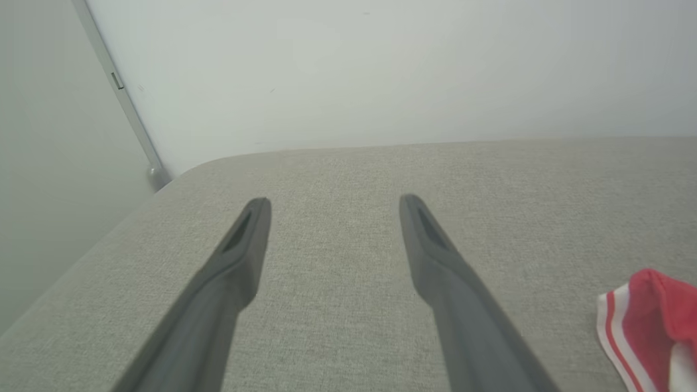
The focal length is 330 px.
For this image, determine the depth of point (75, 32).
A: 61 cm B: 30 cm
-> A
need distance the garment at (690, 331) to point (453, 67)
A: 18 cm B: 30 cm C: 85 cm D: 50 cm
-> D
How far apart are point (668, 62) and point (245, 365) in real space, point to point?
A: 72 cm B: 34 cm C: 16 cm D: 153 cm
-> A
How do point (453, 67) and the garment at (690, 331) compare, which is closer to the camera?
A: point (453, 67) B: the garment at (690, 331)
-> B
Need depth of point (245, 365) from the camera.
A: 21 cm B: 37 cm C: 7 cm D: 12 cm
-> A
